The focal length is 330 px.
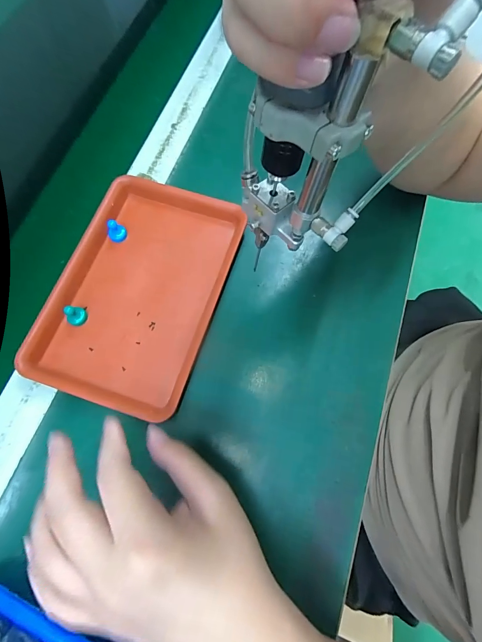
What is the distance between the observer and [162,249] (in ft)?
1.179

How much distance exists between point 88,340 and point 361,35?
31.1cm

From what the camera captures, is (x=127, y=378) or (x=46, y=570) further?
(x=127, y=378)

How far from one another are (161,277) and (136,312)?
4.7 centimetres

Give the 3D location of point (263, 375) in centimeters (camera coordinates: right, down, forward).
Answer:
(2.3, 5.5, 32.7)

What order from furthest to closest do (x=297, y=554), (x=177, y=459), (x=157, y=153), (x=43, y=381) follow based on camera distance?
(x=157, y=153), (x=43, y=381), (x=297, y=554), (x=177, y=459)

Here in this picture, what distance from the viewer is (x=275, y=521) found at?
0.272 metres

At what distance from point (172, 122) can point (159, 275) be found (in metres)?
0.217

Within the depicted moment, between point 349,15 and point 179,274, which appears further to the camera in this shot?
point 179,274

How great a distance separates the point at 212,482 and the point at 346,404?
0.162m

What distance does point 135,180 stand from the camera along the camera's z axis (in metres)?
0.366

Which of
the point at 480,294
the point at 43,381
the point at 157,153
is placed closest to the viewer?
the point at 43,381

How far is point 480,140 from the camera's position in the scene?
0.280 meters

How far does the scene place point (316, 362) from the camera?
33.2cm

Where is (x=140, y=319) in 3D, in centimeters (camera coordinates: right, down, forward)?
(-10.2, -0.1, 33.3)

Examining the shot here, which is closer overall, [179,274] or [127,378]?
[127,378]

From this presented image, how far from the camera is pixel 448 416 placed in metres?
0.295

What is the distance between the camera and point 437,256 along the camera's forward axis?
117.9cm

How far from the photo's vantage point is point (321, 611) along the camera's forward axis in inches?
8.95

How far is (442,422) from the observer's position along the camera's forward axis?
29.8 cm

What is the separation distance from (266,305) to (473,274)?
116.4 cm

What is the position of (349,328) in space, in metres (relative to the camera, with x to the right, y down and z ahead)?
(0.112, 0.008, 0.334)

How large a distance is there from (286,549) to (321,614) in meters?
0.044
